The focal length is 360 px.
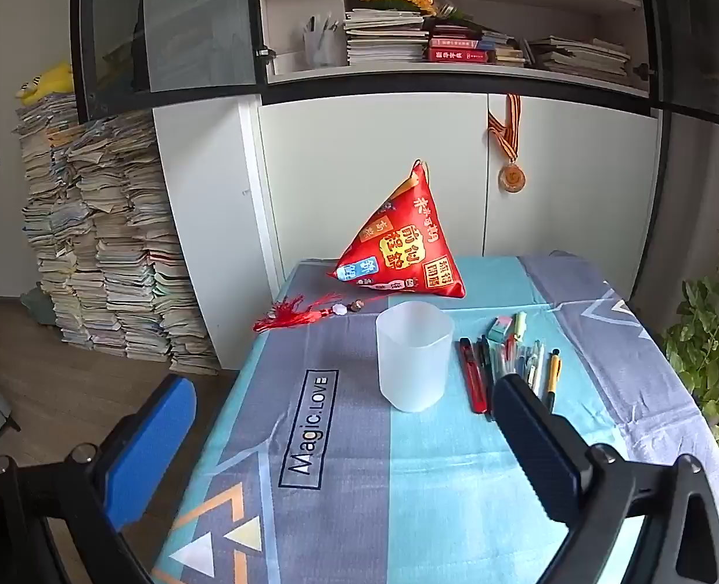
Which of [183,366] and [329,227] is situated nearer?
[329,227]

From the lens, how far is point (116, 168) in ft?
2.69

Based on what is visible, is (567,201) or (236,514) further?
(567,201)

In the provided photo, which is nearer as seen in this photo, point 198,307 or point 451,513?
point 451,513

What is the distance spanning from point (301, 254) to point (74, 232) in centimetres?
86.8

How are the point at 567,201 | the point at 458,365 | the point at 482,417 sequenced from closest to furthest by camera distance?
the point at 482,417
the point at 458,365
the point at 567,201

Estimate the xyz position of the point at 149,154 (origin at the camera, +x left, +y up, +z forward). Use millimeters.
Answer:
(566, 365, 788)

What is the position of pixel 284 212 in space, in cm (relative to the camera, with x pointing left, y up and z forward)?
(18.2, 19.3, 84.2)

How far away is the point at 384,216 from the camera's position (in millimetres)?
504

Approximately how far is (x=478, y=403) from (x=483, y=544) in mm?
160

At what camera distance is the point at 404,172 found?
76.9 cm

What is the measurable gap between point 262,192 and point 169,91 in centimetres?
40.9

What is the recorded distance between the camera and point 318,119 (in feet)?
2.36

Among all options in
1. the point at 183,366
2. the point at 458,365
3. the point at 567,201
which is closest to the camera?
the point at 458,365

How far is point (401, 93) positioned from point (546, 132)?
35.0 centimetres

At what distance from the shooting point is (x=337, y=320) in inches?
20.10

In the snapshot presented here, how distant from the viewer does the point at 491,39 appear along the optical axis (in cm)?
72.7

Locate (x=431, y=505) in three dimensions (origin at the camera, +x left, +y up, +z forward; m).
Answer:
(-0.063, -0.185, 0.264)

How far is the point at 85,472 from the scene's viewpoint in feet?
0.18

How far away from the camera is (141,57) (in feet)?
1.08

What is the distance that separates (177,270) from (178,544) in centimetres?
91.0

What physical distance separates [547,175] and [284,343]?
2.315 ft

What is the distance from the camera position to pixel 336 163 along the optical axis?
771 mm
